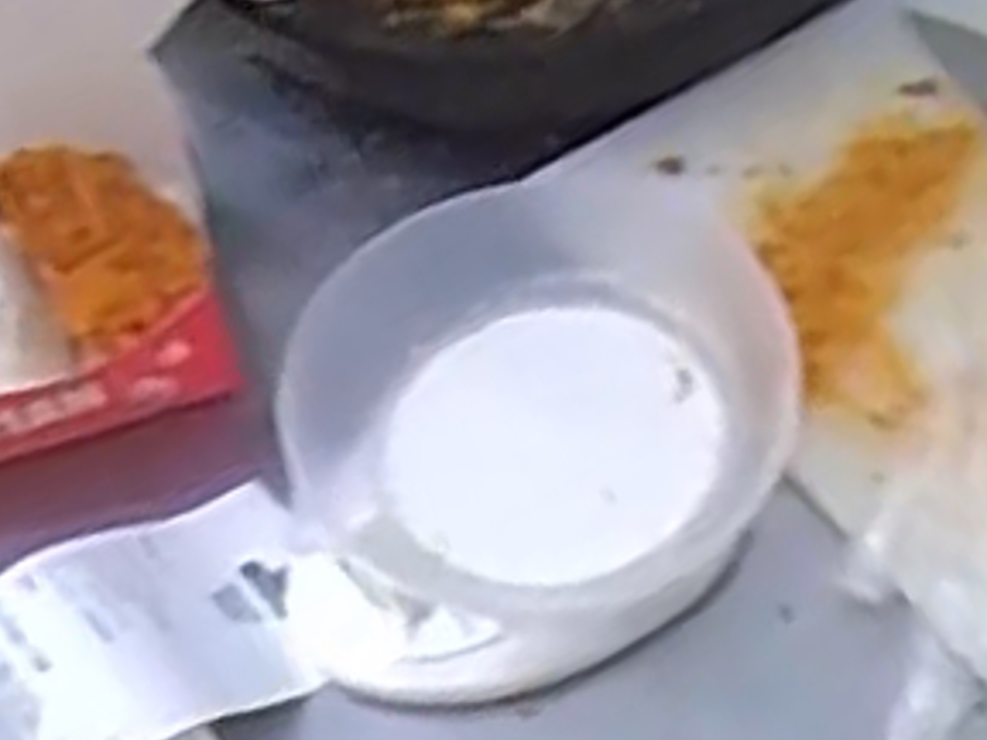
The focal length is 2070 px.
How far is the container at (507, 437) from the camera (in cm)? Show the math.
Opposite edges: (537, 173), (537, 691)
Actual size: about 16.9 cm
Apparent size = 691 - 173 = 518 px
Distance = focal length * actual size / apparent size = 2070 * 16.9 / 518 = 67.5 cm
